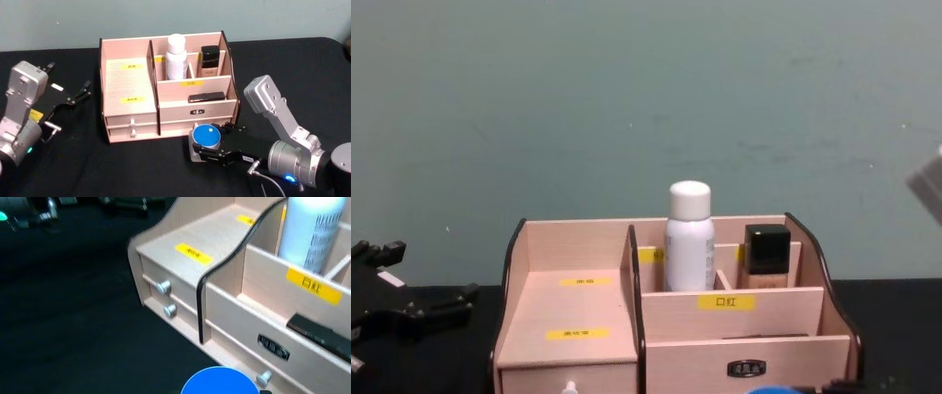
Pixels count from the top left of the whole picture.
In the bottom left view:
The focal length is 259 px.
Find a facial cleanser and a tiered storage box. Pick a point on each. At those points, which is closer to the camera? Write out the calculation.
Facial cleanser: pixel (318, 220), depth ≈ 19.8 cm
Tiered storage box: pixel (197, 235), depth ≈ 30.8 cm
Comparison: 19.8 < 30.8
Answer: facial cleanser
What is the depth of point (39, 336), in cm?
31.2
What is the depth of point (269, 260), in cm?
23.7
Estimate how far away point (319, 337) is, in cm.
21.9
